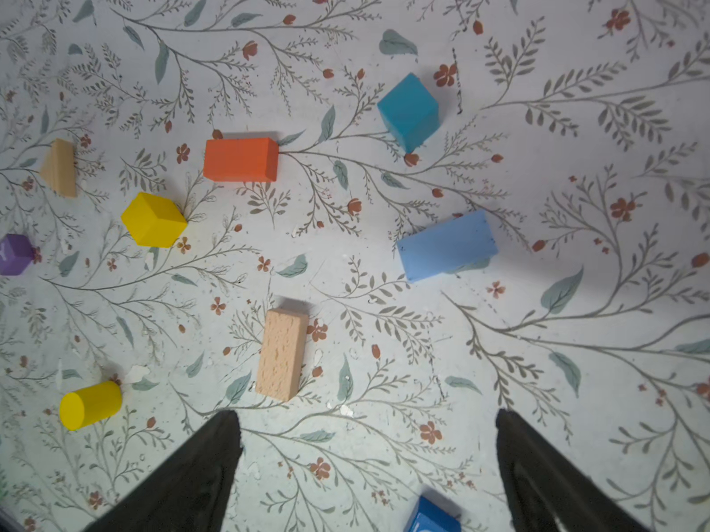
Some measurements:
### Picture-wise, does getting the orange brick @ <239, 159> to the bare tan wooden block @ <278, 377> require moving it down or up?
down

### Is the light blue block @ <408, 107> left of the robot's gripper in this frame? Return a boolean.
false

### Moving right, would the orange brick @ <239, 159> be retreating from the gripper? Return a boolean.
false

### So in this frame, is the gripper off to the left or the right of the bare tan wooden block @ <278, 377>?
right

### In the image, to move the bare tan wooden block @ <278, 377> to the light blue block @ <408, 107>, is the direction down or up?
up

